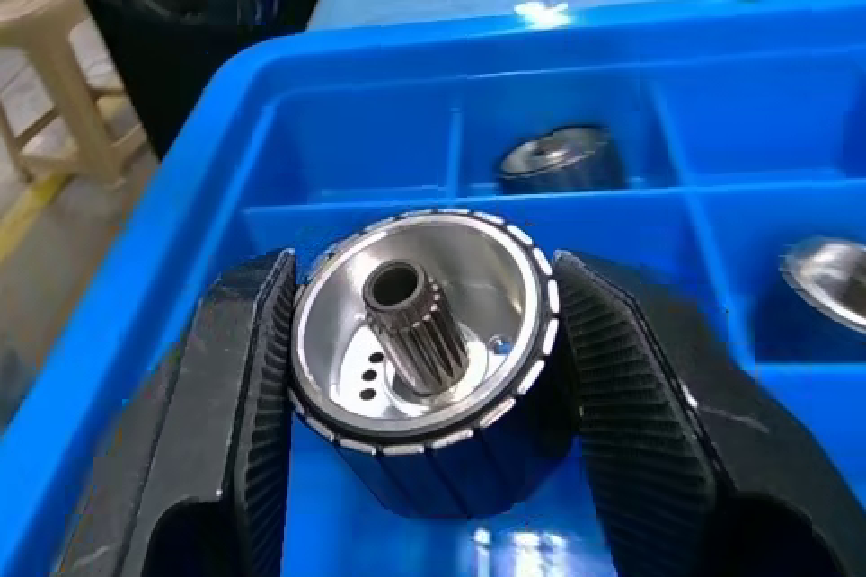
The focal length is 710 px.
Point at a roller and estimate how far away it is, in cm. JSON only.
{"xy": [424, 358], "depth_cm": 8.6}
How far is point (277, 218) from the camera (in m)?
0.174
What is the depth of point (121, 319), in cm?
13.8
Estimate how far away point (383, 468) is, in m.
0.082
